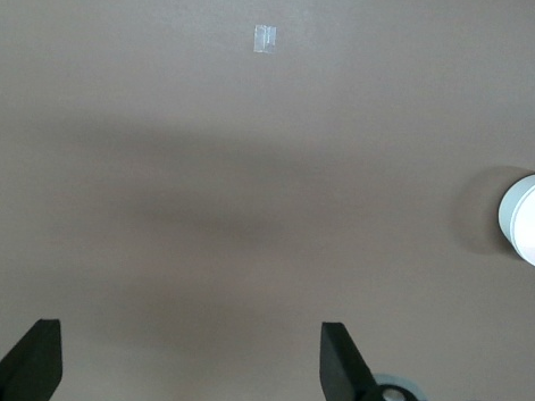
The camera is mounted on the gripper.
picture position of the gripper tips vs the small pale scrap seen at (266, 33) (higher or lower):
lower
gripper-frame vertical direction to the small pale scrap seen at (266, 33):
up
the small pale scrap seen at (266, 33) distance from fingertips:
417mm
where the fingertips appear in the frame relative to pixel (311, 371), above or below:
above
